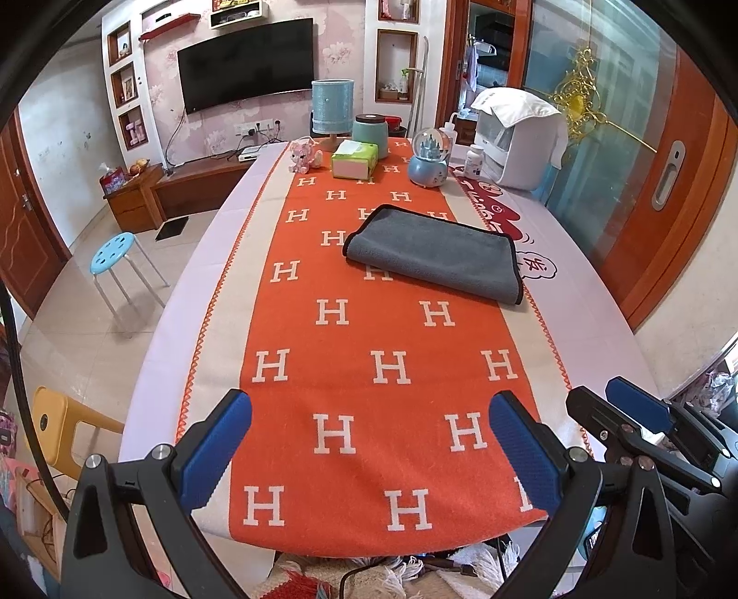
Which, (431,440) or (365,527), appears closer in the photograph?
(365,527)

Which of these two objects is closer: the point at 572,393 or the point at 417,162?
the point at 572,393

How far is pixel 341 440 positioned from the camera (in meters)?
0.28

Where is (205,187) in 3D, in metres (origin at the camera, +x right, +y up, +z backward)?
(-1.274, 0.986, -1.821)

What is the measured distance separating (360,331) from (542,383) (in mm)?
264

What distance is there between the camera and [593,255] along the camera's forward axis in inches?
21.97

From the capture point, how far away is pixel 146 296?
1.40 m

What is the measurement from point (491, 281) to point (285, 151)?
819 mm

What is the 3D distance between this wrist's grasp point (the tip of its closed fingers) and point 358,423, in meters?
0.19

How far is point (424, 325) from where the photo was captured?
0.39 meters

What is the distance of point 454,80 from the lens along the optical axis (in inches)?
47.52

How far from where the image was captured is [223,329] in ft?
1.22

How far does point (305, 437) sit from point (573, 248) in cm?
69.1

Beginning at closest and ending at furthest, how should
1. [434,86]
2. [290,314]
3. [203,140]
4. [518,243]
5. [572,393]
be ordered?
1. [572,393]
2. [290,314]
3. [518,243]
4. [434,86]
5. [203,140]

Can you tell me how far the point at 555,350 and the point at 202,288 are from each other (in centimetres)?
57.8

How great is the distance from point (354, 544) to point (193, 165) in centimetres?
266.5

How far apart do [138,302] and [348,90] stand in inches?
65.86

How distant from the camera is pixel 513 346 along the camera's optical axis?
367 mm

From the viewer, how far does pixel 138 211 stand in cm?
172.4

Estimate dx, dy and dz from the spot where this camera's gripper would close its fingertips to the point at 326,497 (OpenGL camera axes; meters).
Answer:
(-0.042, -0.154, -0.112)

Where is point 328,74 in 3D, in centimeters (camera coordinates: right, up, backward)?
(-29.6, 179.3, -156.5)

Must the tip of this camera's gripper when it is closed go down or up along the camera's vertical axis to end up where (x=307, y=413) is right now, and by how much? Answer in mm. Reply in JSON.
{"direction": "down", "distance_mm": 80}

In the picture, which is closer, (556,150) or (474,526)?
(474,526)

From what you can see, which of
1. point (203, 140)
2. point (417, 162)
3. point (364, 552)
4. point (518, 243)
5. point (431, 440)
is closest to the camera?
point (364, 552)

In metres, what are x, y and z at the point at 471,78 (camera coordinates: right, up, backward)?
(0.640, 1.438, -1.208)

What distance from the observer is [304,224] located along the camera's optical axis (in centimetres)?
53.9

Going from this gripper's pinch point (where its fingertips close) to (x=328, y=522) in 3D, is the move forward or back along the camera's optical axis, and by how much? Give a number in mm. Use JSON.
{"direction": "forward", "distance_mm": 94}
